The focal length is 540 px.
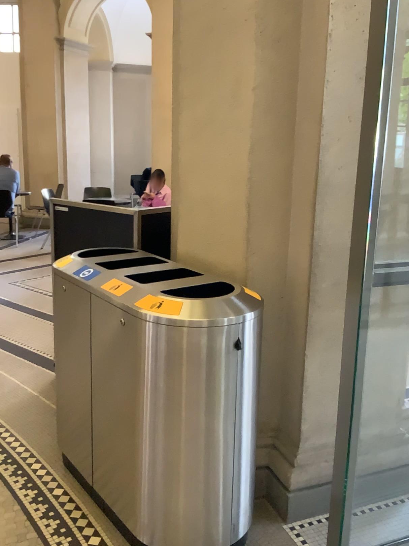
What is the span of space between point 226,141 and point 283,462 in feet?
4.67

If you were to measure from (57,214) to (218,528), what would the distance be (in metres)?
2.07

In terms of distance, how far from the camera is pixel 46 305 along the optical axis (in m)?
5.00

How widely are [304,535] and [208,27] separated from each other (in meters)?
2.16

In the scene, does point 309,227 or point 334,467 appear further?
point 309,227

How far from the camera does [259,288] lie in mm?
2345

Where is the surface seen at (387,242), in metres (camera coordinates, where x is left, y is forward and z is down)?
(-0.80, 2.34, -0.13)

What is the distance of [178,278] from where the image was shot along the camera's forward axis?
2.29m

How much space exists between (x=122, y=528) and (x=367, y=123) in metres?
1.81

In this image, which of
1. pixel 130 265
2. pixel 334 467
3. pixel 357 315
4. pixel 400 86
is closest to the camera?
pixel 357 315

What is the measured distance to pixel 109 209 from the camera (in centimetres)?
304

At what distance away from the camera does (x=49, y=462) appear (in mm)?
2678

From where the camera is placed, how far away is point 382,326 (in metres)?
2.36

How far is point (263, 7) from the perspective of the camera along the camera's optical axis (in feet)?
6.73

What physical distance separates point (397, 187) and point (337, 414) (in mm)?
989

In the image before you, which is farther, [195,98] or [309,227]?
[195,98]

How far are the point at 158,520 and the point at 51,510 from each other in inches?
24.1

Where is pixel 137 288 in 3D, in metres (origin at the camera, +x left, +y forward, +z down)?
(0.25, 2.06, 0.06)

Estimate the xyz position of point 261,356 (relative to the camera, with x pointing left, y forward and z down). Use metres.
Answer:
(-0.26, 2.45, 0.38)

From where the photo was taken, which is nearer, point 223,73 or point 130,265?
point 223,73

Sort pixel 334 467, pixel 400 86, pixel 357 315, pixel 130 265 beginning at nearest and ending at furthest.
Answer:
pixel 357 315 → pixel 334 467 → pixel 400 86 → pixel 130 265

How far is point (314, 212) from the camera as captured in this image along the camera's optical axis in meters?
2.14

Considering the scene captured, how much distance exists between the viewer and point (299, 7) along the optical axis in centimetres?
208
